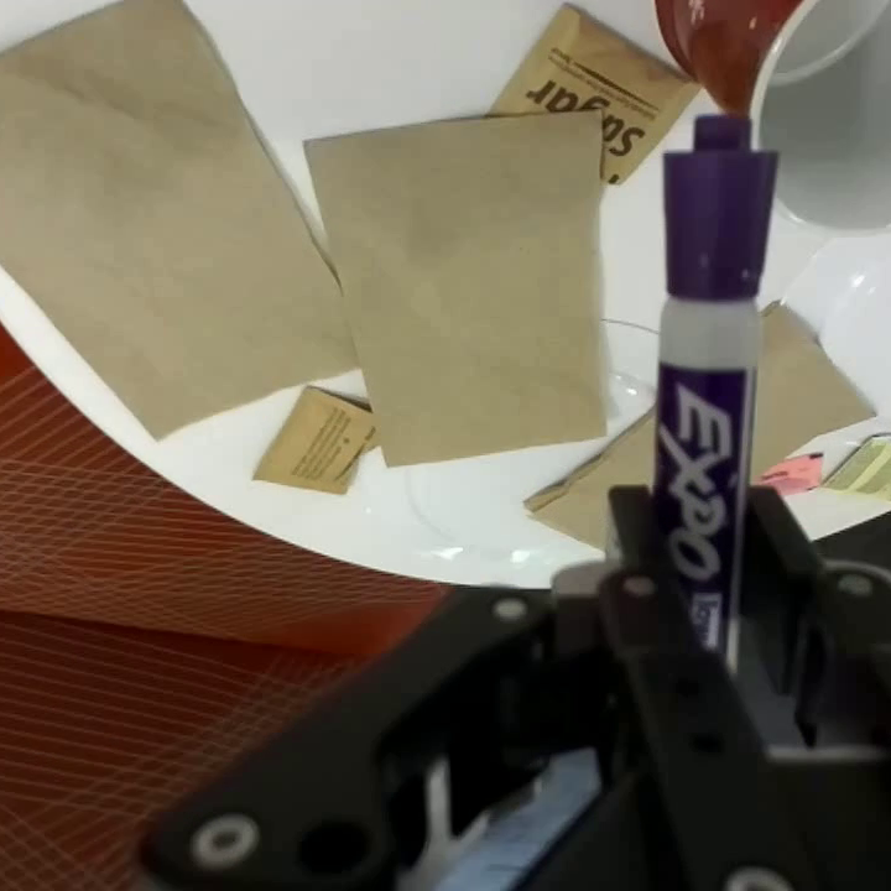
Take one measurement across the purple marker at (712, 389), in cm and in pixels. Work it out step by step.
Actual size ≈ 1.5 cm
Endpoints: (658, 385), (752, 393)
Size in the image = √((752 − 658)² + (393 − 385)²) = 94 px
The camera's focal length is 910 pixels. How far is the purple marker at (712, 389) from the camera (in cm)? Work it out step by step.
Distance from the camera = focal length × actual size / size in the image = 910 × 1.5 / 94 = 14.5 cm
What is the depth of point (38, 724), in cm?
97.4
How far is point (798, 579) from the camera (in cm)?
13.2
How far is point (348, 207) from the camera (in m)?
0.341
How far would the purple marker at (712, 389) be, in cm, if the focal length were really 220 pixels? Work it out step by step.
Distance from the camera = focal length × actual size / size in the image = 220 × 1.5 / 94 = 3.5 cm
